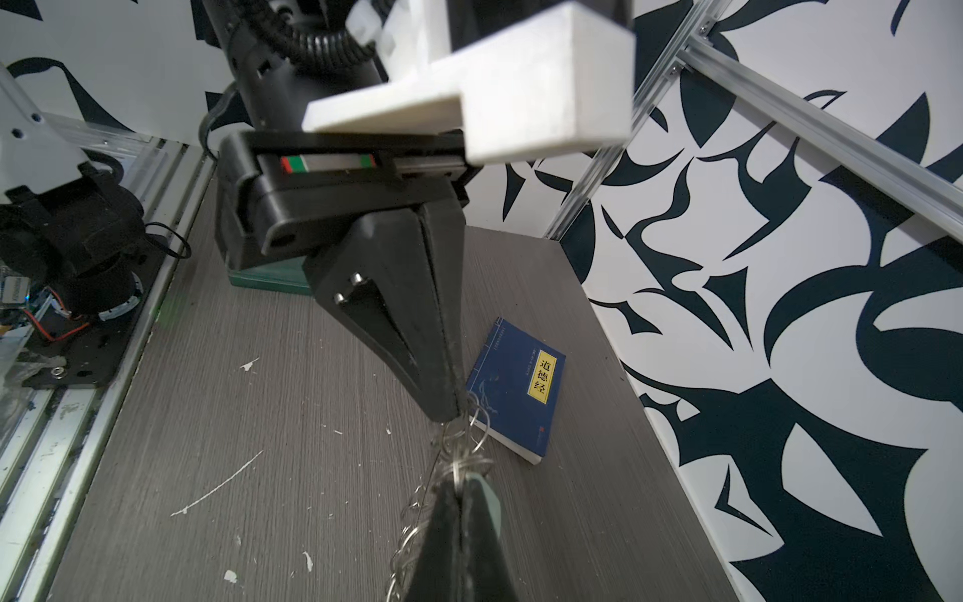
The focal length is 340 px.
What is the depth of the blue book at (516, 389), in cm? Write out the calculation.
Actual size: about 13.1 cm
Endpoints: (473, 368), (554, 409)
Size in pixels = sqrt((554 - 473)^2 + (409 - 368)^2) = 91 px
Depth = focal length * actual size / size in pixels = 340 * 13.1 / 91 = 48.9 cm
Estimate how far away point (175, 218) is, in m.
0.479
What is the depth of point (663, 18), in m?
0.569
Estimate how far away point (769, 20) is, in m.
0.491
